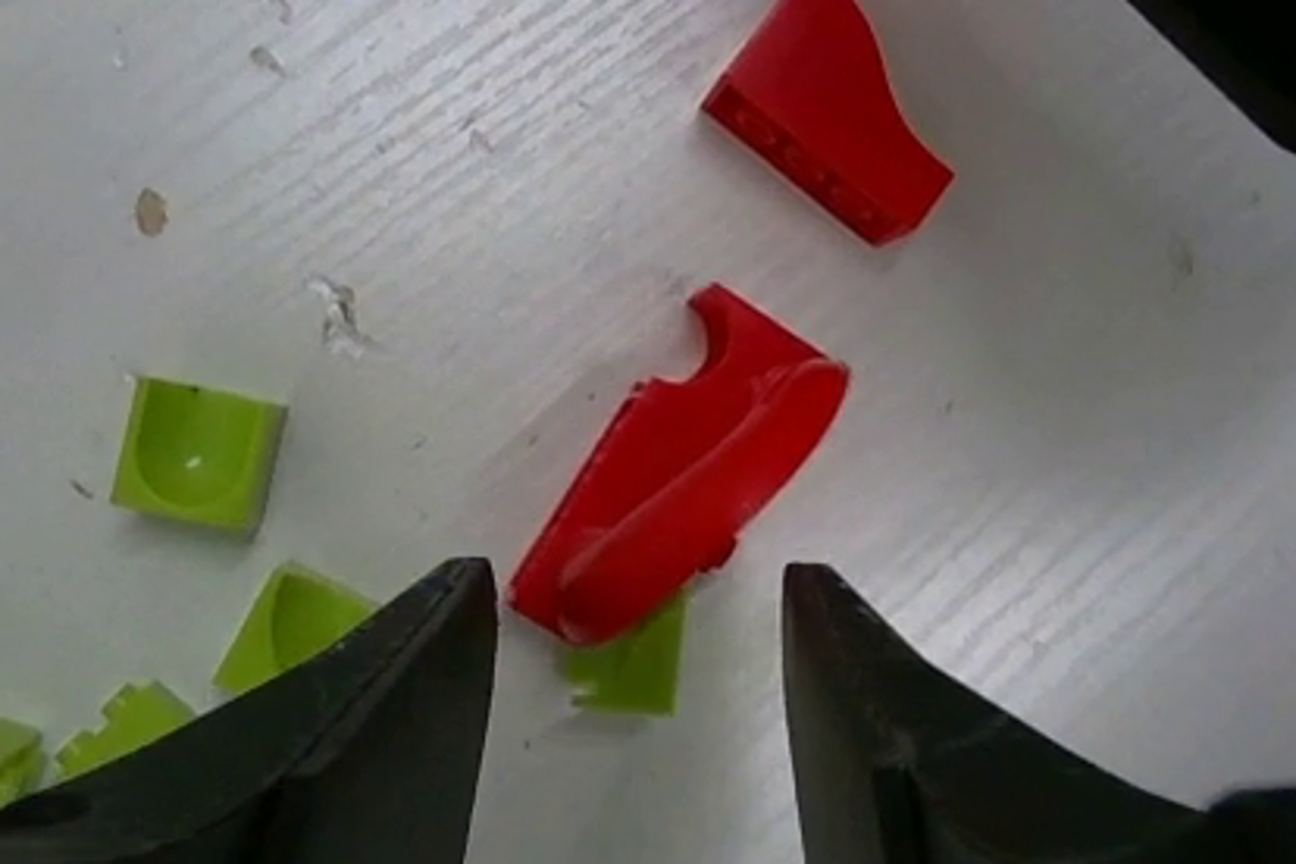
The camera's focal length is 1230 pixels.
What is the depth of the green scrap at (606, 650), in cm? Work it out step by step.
Actual size: about 1.7 cm
Opposite edges: (558, 647), (680, 655)
Apparent size = sqrt((680 - 558)^2 + (655 - 647)^2) = 122 px
Distance from the camera = focal length * actual size / apparent size = 1230 * 1.7 / 122 = 17.1 cm
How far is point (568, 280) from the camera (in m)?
0.165
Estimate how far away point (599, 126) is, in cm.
16.6
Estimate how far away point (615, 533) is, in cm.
16.1
